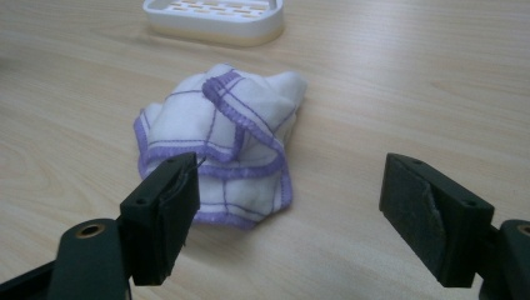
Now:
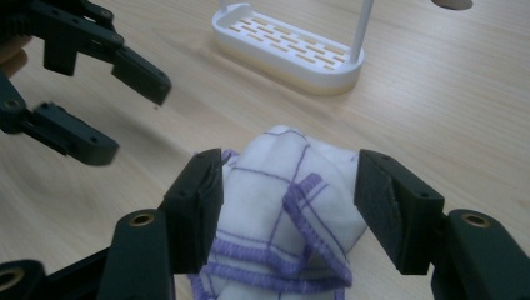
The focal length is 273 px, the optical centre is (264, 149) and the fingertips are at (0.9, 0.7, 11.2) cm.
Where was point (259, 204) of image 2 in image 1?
[192, 113]
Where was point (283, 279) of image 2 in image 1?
[224, 169]
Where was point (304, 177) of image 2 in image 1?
[222, 74]
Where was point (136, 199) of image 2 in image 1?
[92, 160]
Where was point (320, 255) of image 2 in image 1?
[245, 129]
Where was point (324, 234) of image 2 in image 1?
[246, 112]
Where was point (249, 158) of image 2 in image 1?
[181, 86]
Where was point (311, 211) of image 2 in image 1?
[232, 97]
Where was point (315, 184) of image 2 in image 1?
[233, 78]
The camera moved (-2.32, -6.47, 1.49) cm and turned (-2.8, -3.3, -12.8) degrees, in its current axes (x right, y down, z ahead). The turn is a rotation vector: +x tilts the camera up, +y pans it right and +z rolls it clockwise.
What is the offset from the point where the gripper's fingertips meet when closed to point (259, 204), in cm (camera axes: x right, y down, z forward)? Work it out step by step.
Match in image 1: (192, 113)
Lens distortion: small
Corrected for the turn = (192, 113) rotated by (2.8, 3.3, 12.8) degrees = (219, 87)
Disparity in y = 87 - 204 = -117 px
Pixels from centre = 87 - 149 = -62 px
Depth = (focal length * move down - pixels from centre * move ahead) / disparity = (273 * (-6.47) - (-62) * 1.49) / (-117) = (-1766.31 - (-92.38)) / (-117) = -1673.93 / (-117) = 14.3 cm
Right of the camera = (x - centre x) * depth / focal length = (259 - 264) * 14.3 / 273 = -0.3 cm
Down from the camera = (y - centre y) * depth / focal length = (204 - 149) * 14.3 / 273 = 2.9 cm
Offset = (right, down, depth) - fingertips = (-0.3, 2.9, 14.3) - (0.9, 0.7, 11.2) = (-1.2, 2.2, 3.1) cm
Between the fingers? no
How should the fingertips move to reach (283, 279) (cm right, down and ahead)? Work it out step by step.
Match in image 1: (224, 169)
Lens distortion: small
Corrected for the turn = (224, 169) rotated by (2.8, 3.3, 12.8) degrees = (238, 148)
Disparity in y = 148 - 279 = -131 px
Pixels from centre = 148 - 149 = -1 px
Depth = (focal length * move down - pixels from centre * move ahead) / disparity = (273 * (-6.47) - (-1) * 1.49) / (-131) = (-1766.31 - (-1.49)) / (-131) = -1764.82 / (-131) = 13.5 cm
Right of the camera = (x - centre x) * depth / focal length = (283 - 264) * 13.5 / 273 = 0.9 cm
Down from the camera = (y - centre y) * depth / focal length = (279 - 149) * 13.5 / 273 = 6.4 cm
Offset = (right, down, depth) - fingertips = (0.9, 6.4, 13.5) - (0.9, 0.7, 11.2) = (0.0, 5.7, 2.3) cm
Between the fingers? no
